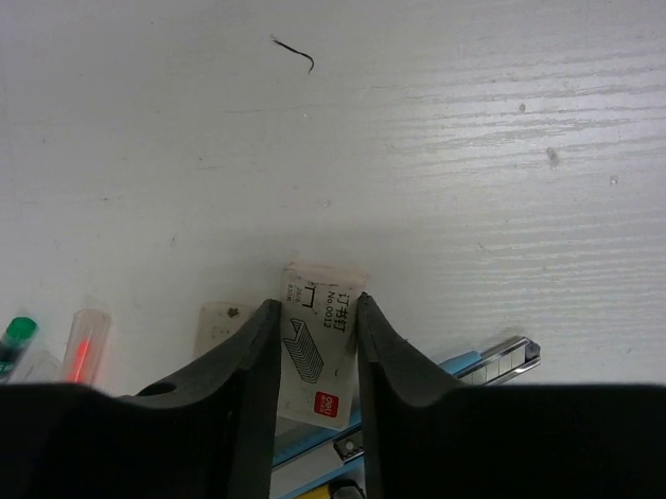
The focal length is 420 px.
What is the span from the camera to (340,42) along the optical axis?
148mm

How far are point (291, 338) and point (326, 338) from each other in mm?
12

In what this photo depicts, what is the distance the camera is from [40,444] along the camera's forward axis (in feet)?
0.101

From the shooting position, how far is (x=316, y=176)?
0.154 meters

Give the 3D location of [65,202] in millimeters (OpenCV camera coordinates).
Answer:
(-112, -20, 175)

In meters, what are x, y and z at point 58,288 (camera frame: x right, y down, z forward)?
(-0.118, 0.017, 0.180)

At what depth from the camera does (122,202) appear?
0.558ft

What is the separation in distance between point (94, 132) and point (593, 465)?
0.630 feet

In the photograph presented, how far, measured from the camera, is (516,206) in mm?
142

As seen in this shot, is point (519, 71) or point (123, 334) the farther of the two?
point (123, 334)

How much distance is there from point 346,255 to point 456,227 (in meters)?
0.041

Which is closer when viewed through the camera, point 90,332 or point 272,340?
point 272,340

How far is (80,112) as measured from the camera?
17.0cm

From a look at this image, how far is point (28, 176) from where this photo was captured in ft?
0.582

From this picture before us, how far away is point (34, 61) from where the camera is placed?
171mm

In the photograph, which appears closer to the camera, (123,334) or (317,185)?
(317,185)

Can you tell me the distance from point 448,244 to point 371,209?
0.098 ft
